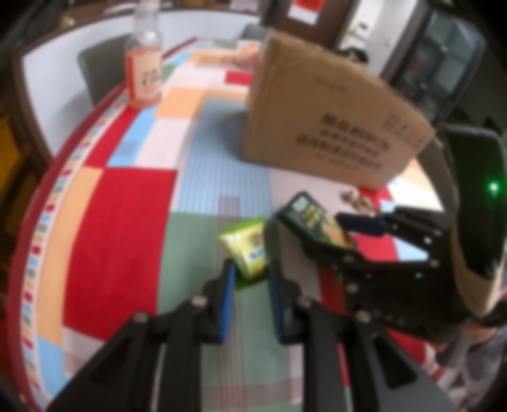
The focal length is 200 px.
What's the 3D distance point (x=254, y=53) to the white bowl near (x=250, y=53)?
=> 1.2 cm
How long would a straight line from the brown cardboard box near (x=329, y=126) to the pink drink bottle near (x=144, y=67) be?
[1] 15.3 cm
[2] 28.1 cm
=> [2]
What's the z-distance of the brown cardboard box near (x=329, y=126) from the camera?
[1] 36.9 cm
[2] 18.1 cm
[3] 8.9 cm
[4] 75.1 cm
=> [2]
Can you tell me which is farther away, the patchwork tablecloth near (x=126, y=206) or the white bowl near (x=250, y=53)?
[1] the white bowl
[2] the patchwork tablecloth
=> [1]
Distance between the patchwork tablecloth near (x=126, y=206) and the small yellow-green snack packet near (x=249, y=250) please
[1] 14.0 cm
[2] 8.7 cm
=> [1]
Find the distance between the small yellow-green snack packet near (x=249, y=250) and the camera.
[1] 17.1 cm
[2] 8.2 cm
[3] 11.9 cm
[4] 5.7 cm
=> [3]
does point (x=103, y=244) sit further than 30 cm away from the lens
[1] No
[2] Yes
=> [1]
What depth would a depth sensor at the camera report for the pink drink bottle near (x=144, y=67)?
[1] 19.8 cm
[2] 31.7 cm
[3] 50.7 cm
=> [1]
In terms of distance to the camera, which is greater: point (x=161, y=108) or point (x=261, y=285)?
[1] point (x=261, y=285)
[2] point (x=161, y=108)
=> [2]
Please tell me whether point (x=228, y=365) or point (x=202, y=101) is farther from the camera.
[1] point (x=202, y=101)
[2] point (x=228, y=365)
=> [1]
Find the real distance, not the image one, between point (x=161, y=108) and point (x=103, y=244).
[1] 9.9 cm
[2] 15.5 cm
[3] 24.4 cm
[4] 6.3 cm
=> [3]
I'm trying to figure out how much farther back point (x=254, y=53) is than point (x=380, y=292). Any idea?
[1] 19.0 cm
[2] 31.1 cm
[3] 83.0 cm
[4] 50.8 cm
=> [2]
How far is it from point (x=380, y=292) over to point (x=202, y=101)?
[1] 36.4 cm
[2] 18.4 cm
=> [1]
